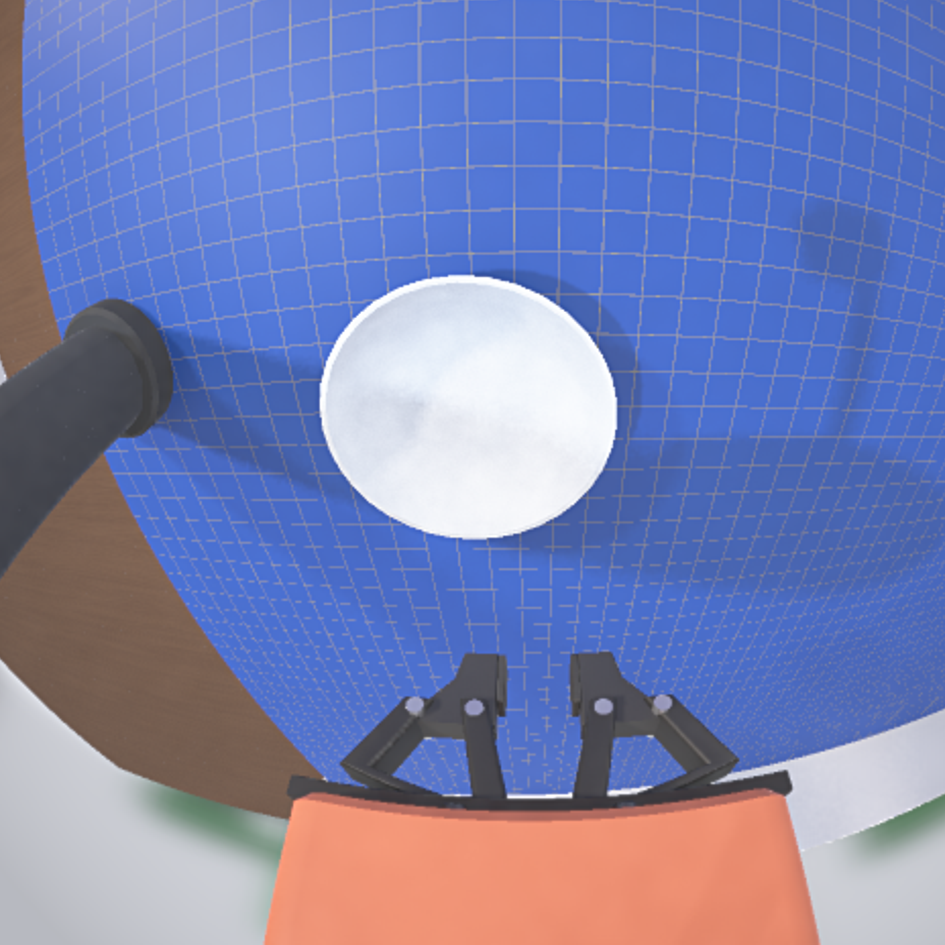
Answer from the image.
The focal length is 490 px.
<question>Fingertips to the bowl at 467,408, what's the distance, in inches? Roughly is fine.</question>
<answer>roughly 6 in</answer>
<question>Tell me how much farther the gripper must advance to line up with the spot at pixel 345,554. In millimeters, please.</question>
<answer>roughly 159 mm</answer>
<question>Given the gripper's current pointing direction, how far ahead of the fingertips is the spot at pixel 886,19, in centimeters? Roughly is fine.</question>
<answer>roughly 16 cm</answer>
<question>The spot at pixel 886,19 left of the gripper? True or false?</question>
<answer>false</answer>
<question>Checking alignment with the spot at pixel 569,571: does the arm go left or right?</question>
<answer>right</answer>
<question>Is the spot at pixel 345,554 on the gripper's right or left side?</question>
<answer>left</answer>
